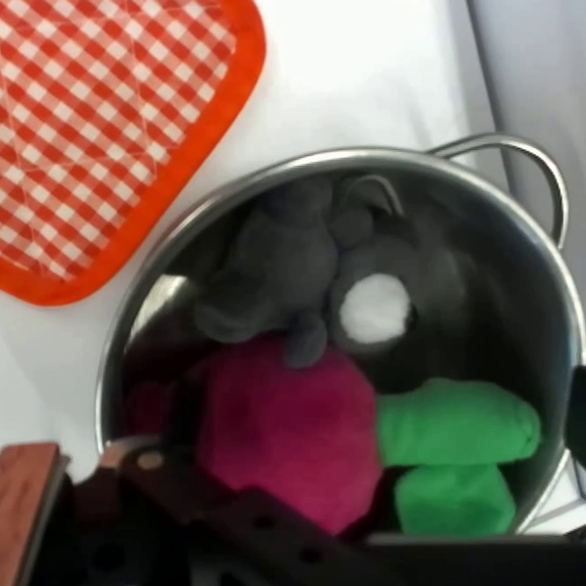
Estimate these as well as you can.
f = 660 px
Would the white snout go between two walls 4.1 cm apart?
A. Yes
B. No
A. Yes
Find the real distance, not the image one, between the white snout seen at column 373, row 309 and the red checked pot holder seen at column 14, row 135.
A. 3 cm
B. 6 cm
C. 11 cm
C. 11 cm
